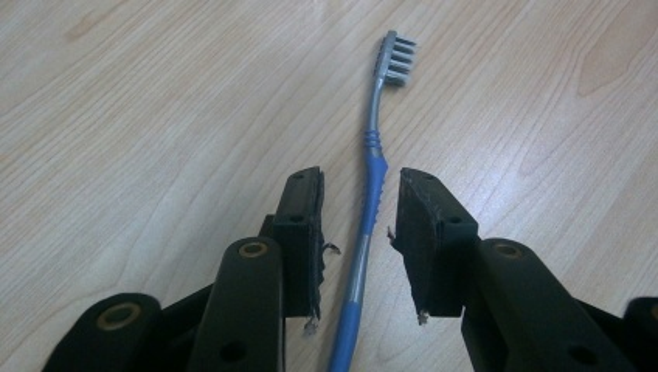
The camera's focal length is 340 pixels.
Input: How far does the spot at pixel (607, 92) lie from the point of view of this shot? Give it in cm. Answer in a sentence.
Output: The spot at pixel (607, 92) has a depth from the camera of 18.5 cm.
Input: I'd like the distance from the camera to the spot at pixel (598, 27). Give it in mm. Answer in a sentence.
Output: The estimated depth of the spot at pixel (598, 27) from the camera is 192 mm.
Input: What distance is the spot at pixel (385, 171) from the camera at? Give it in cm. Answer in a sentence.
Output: The camera is separated from the spot at pixel (385, 171) by 16.6 cm.
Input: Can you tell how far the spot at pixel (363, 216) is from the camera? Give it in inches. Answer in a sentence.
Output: The spot at pixel (363, 216) has a depth from the camera of 6.4 in.
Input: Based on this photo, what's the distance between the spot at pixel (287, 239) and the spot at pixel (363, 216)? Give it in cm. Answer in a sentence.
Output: From the spot at pixel (287, 239) to the spot at pixel (363, 216) it is 8.9 cm.
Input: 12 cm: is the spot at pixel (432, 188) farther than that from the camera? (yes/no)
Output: no
